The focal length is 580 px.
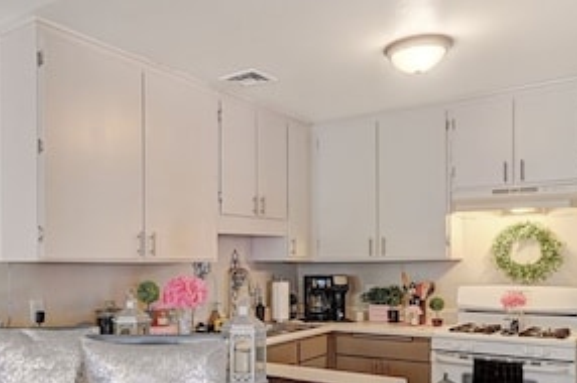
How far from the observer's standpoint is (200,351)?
1525 mm

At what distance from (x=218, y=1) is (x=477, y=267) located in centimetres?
277

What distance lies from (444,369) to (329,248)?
129 cm

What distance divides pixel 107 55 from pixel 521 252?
2959 millimetres

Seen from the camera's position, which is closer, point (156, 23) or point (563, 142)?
point (156, 23)

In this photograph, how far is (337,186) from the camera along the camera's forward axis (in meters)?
4.57

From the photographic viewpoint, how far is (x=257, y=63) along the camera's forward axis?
129 inches

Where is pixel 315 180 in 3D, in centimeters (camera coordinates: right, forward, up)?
(18, 467, 7)

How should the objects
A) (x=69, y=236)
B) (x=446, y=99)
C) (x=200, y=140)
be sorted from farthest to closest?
(x=446, y=99) → (x=200, y=140) → (x=69, y=236)

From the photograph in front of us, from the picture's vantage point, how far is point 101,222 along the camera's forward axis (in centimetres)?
279

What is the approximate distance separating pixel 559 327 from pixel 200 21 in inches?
111

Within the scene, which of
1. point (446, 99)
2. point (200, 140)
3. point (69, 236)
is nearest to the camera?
point (69, 236)

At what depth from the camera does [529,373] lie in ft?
11.1

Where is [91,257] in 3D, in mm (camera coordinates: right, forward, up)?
(-969, 2732, -320)

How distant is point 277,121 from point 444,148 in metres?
1.15

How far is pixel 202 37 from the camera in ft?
9.44

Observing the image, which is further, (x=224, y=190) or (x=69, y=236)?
(x=224, y=190)

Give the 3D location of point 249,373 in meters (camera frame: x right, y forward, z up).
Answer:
(-0.14, 2.02, -0.66)

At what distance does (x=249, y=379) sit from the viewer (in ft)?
6.58

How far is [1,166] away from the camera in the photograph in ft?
8.67

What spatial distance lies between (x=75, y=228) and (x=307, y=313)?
2.33 meters

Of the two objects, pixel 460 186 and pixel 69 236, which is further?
pixel 460 186

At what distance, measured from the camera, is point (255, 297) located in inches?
171
